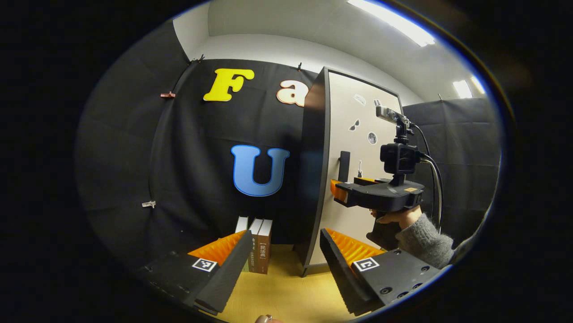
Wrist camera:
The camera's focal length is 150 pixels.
Prompt: Could you tell me how far apart the surface at <310, 80> and the surface at <200, 222> really are? (in m) Tell me briefly.
Response: Around 1.365 metres.

Prompt: how far away is the surface at <200, 222> from the camera in this shot
(in m) Tell me briefly.
Response: The camera is 0.694 metres from the surface at <200, 222>.

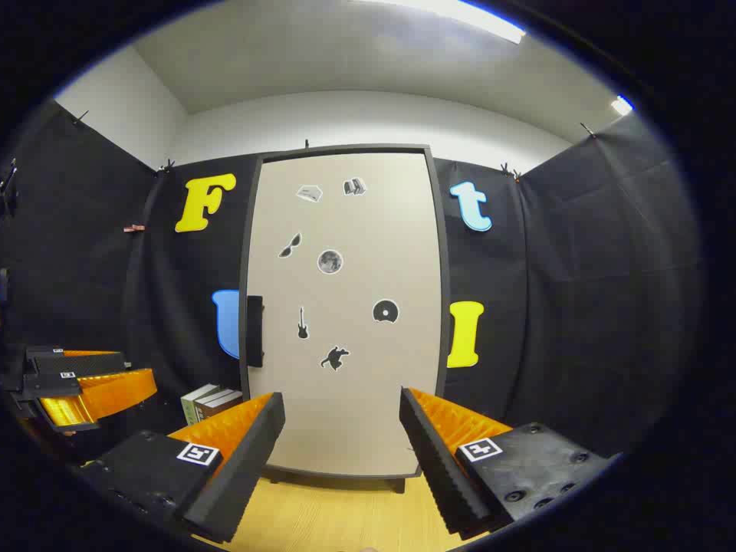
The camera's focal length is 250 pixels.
Prompt: Could you tell me how far apart the surface at <279, 253> and the surface at <510, 291> really are? (in m) Tell me briefly.
Response: Around 1.009 metres.

Prompt: how far away is the surface at <254, 305> from the camera in this shot
(in m) Tell me briefly.
Response: The camera is 0.398 metres from the surface at <254, 305>.

